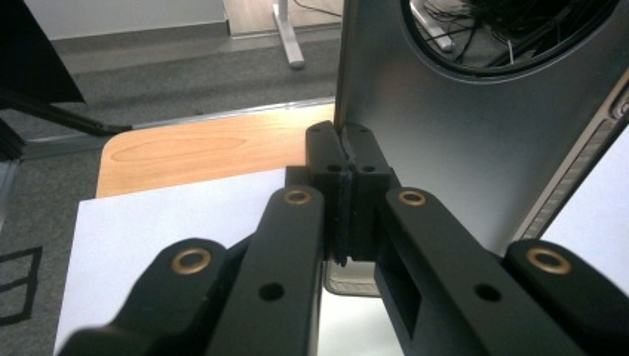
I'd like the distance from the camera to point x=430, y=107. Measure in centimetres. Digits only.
12.0
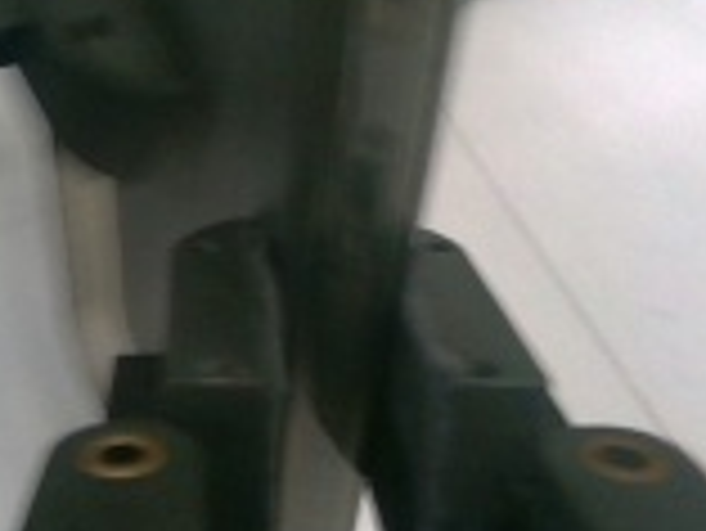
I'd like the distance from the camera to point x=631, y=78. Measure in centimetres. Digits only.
30.0
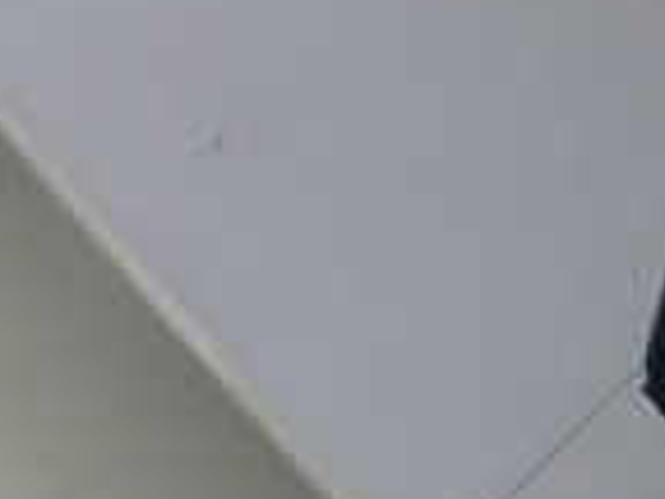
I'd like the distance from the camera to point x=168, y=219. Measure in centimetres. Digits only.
26.4
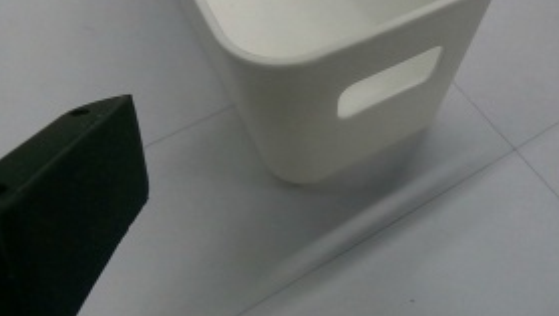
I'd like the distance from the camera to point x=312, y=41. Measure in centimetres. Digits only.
23.7
